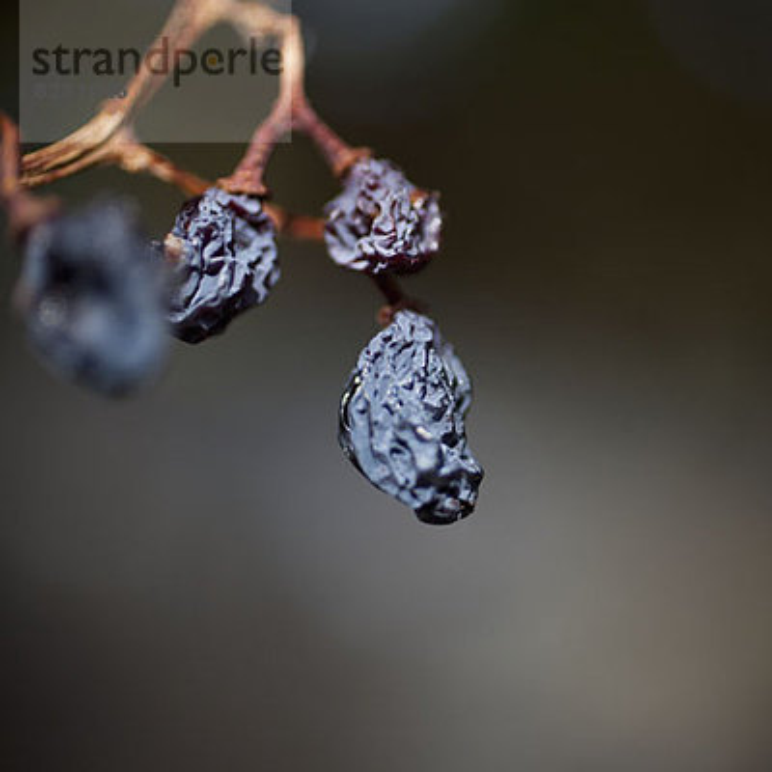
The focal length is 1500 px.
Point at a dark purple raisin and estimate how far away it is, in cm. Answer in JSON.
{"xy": [412, 421], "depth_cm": 9.1}
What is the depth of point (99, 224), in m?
0.070
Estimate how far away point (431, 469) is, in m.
0.091
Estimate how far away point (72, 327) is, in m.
0.072
